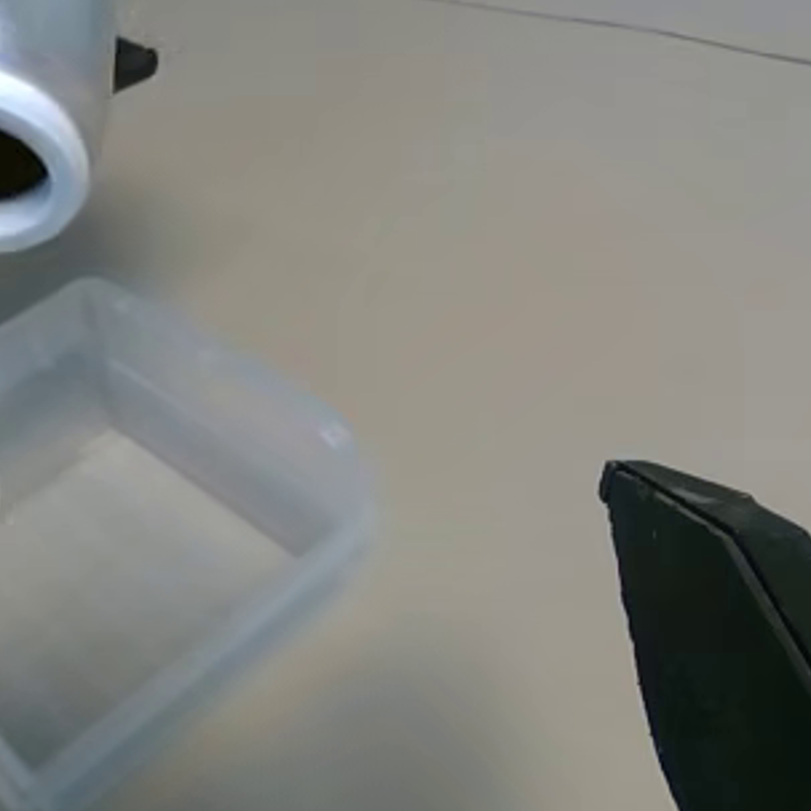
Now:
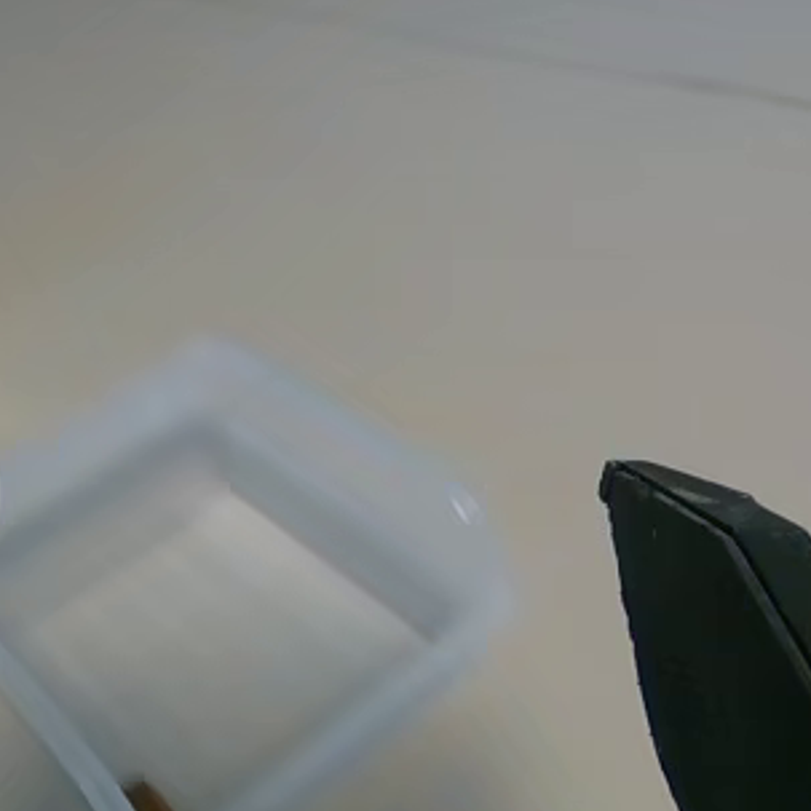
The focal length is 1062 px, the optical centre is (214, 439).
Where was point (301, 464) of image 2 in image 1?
[177, 393]
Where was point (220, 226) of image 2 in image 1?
[108, 167]
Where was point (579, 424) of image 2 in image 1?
[451, 350]
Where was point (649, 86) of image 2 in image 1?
[532, 28]
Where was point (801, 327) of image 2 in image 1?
[665, 254]
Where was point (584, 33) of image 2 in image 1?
out of view
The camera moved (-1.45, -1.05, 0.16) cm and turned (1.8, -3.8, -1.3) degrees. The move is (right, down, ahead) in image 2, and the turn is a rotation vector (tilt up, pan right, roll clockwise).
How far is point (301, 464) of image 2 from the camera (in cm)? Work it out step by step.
In image 1: (177, 393)
Lens distortion: small
With the camera's turn undone = (177, 393) rotated by (-1.8, 3.8, 1.3) degrees = (248, 426)
Disparity in x = 248 − 301 = -53 px
Pixels from centre = 248 − 214 = 34 px
Depth = (focal length × move right − pixels from centre × move ahead) / disparity = (1062 × (-1.45) − 34 × 0.16) / (-53) = (-1539.9 − 5.44) / (-53) = -1545.34 / (-53) = 29.2 cm
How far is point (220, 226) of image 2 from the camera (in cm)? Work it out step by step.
In image 1: (108, 167)
Lens distortion: small
With the camera's turn undone = (108, 167) rotated by (-1.8, 3.8, 1.3) degrees = (185, 202)
Disparity in x = 185 − 220 = -35 px
Pixels from centre = 185 − 214 = -29 px
Depth = (focal length × move right − pixels from centre × move ahead) / disparity = (1062 × (-1.45) − (-29) × 0.16) / (-35) = (-1539.9 − (-4.64)) / (-35) = -1535.26 / (-35) = 43.9 cm
